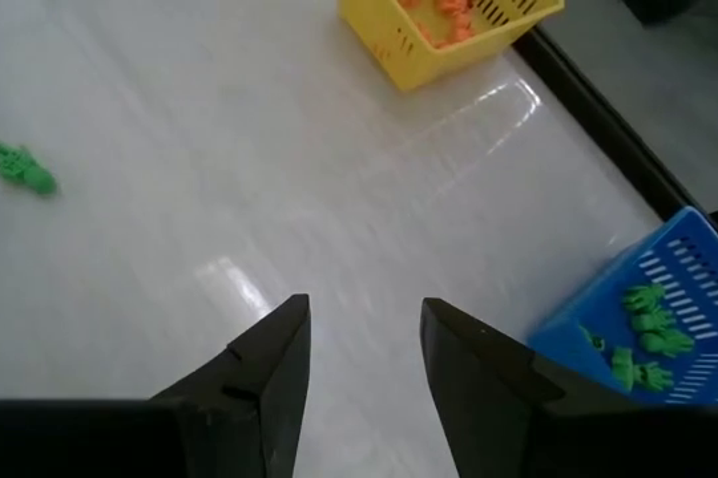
Fingertips to the yellow basket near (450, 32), what's the distance?
The yellow basket sits 33.3 centimeters from the gripper's fingertips.
How far is the green trinket laterally from where the fingertips are?
The left-right offset of the green trinket with respect to the end effector is 17.1 centimeters left.
If the hand keeps moving straight where it points, how far until the fingertips are level with the green trinket?
In the gripper's forward direction, the gap from the tips to the green trinket measures 12.8 centimeters.
